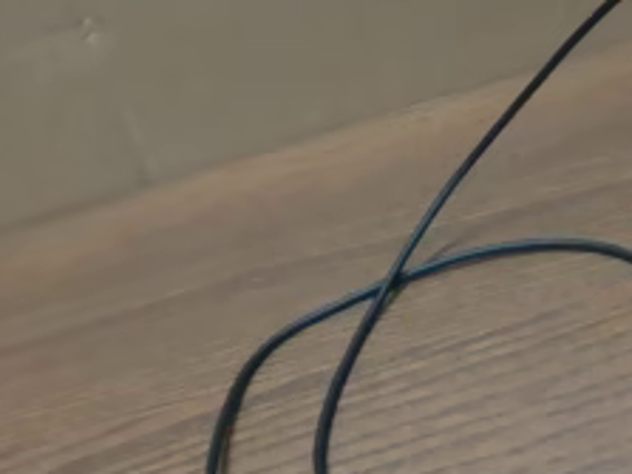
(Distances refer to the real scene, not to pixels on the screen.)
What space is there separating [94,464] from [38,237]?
0.265 meters

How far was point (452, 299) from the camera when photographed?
428 millimetres

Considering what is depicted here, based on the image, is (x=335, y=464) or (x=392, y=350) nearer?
(x=335, y=464)

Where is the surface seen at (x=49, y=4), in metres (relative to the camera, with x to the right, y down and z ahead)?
(-0.175, -0.153, 0.594)

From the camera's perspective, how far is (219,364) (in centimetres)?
44.7

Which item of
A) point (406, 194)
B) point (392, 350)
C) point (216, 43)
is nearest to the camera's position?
point (392, 350)

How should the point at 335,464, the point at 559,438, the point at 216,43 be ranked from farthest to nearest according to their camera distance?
the point at 216,43, the point at 335,464, the point at 559,438

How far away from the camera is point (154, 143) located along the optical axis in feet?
2.107

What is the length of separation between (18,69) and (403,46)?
261mm

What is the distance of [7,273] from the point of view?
1.991 ft

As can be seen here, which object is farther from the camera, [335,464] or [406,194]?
[406,194]

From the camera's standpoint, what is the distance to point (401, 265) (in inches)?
17.84

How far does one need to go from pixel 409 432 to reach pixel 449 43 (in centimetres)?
31.4

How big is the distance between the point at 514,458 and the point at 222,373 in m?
0.154

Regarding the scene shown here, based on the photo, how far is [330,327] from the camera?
1.450 feet

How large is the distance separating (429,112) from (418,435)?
0.289 meters

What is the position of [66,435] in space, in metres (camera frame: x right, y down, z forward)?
(-0.117, 0.092, 0.439)

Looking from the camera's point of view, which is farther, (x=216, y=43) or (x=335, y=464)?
(x=216, y=43)

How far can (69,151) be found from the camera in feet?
2.124

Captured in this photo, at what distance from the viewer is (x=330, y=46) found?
23.80 inches

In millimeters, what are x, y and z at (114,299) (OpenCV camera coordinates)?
(-115, 35, 531)

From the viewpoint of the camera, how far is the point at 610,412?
0.343 meters

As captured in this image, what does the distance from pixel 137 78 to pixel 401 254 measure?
25.7cm
